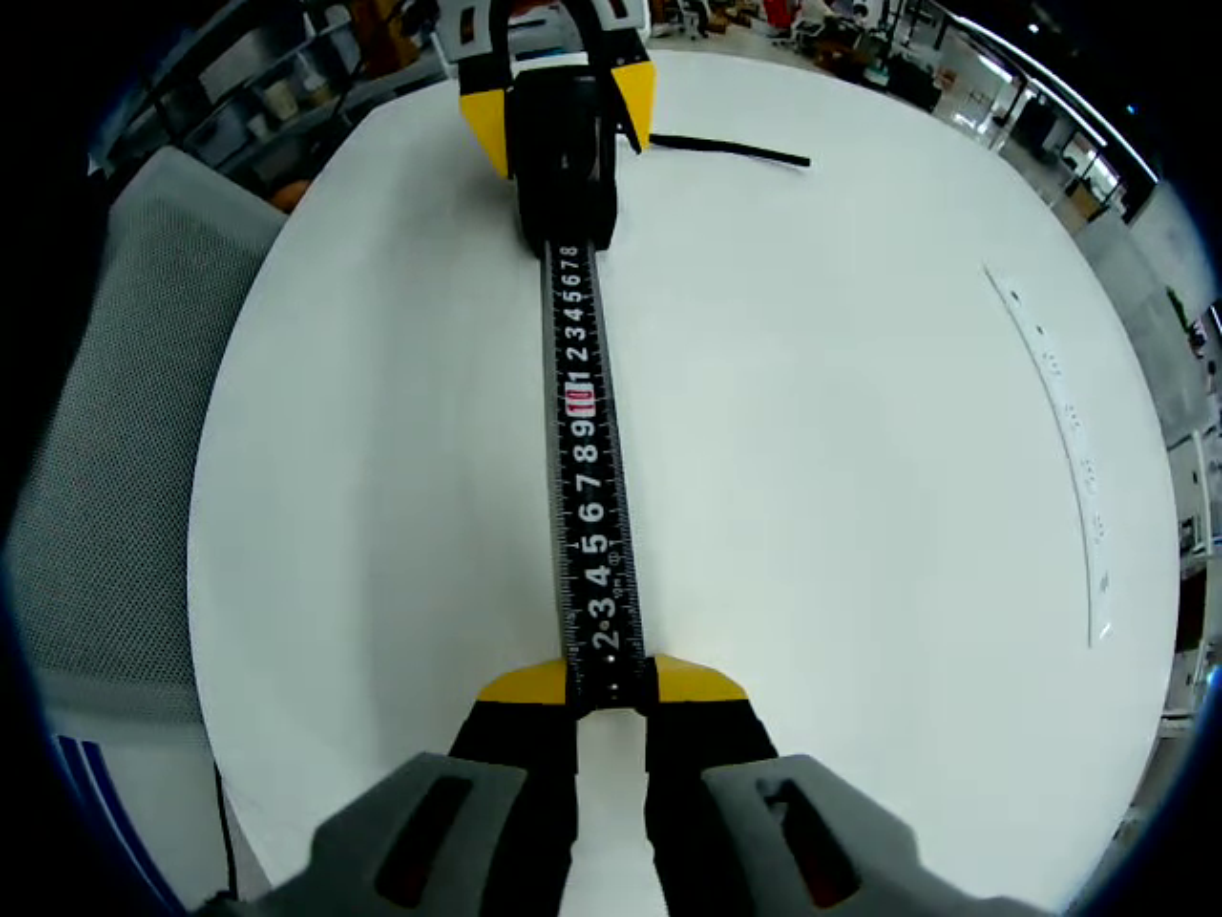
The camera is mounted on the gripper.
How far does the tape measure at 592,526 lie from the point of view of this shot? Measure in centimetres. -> 12.4 cm.
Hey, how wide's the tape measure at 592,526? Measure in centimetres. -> 2.3 cm.
